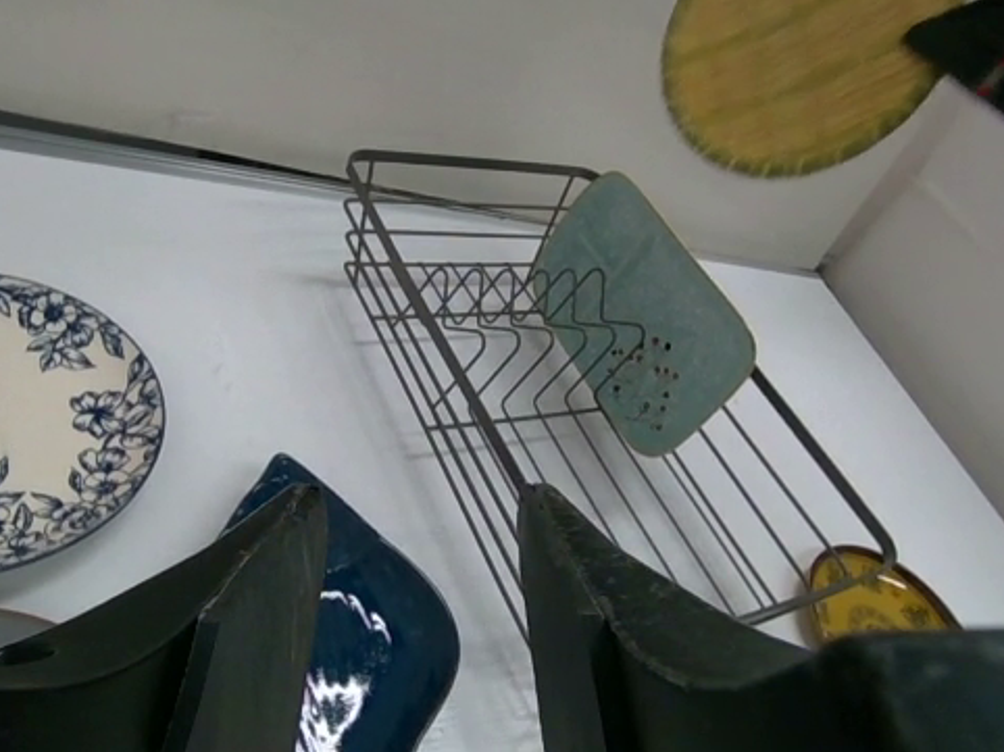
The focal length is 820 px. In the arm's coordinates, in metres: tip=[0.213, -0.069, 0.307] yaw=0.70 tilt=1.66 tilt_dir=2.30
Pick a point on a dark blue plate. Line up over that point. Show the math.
Dark blue plate: at (382, 675)
Where the gripper would land: below the picture
Gap right in the picture ≈ 0.071 m
Gap up in the picture ≈ 0.103 m
Picture right, in the arm's axes = (cos(yaw), sin(yaw)) = (cos(0.70), sin(0.70)) = (0.765, 0.644)
Picture up, in the arm's axes = (-sin(yaw), cos(yaw)) = (-0.644, 0.765)
Move = gap right · picture right + gap up · picture up = 0.071 · (0.765, 0.644) + 0.103 · (-0.644, 0.765) = (-0.012, 0.125) m
Target = tip + move = (0.213, -0.069) + (-0.012, 0.125) = (0.201, 0.056) m
Distance to move = √((-0.012)² + 0.125²) = 0.126 m
Lined up before the move (within 0.02 m)? 0.126 ≥ 0.02, so no
